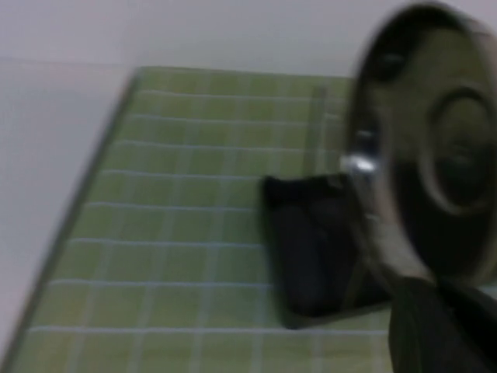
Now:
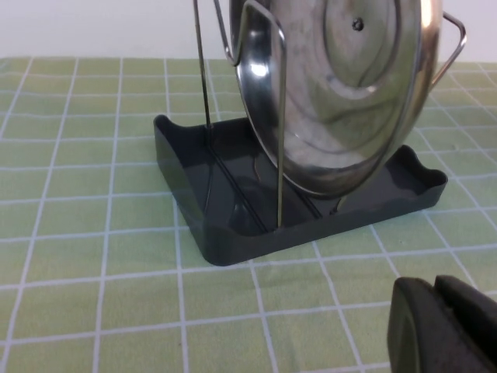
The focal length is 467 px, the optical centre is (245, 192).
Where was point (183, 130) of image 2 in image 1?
[282, 186]
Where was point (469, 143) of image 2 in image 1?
out of view
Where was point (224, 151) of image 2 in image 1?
[315, 205]
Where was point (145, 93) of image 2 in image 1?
[256, 122]
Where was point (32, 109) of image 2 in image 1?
[162, 134]
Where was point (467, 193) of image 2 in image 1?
out of view
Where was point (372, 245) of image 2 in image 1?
hidden
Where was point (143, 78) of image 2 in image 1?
[256, 103]
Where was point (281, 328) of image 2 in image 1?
out of view
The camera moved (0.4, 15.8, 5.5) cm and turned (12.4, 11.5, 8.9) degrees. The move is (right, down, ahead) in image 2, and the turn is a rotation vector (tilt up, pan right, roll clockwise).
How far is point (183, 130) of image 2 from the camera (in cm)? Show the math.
Same point in image 1: (282, 186)
Lens distortion: small
Corrected for the turn = (282, 186) rotated by (-12.4, -11.5, -8.9) degrees = (194, 290)
Parallax in y = 290 - 130 = 160 px
Pixels from centre = 290 - 192 = 98 px
Depth = (focal length * move down - pixels from centre * move ahead) / parallax = (467 * 15.8 - 98 * 5.5) / 160 = (7378.6 - 539) / 160 = 6839.6 / 160 = 42.7 cm
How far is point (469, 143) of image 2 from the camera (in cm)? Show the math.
Same point in image 1: out of view, so can't triangulate
Depth ~ 48.8 cm
